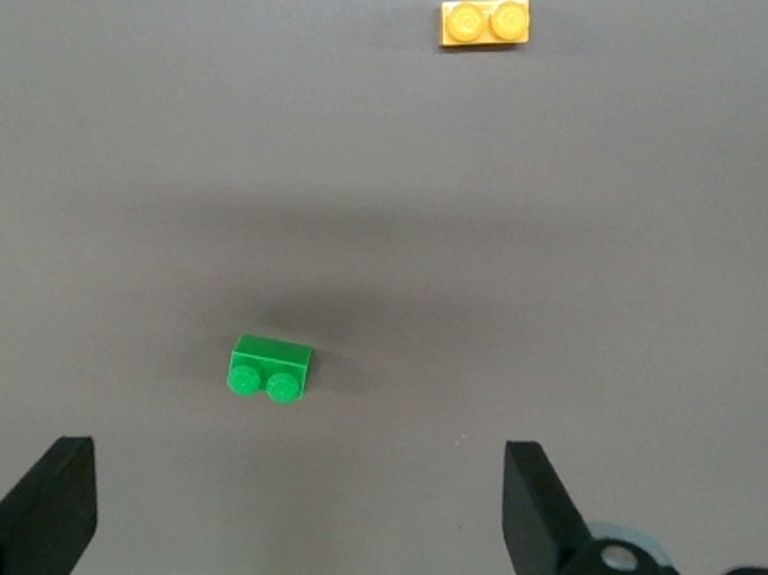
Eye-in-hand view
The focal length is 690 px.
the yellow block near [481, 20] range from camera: 49 centimeters.
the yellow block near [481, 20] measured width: 3 centimeters.
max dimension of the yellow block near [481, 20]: 6 centimeters.
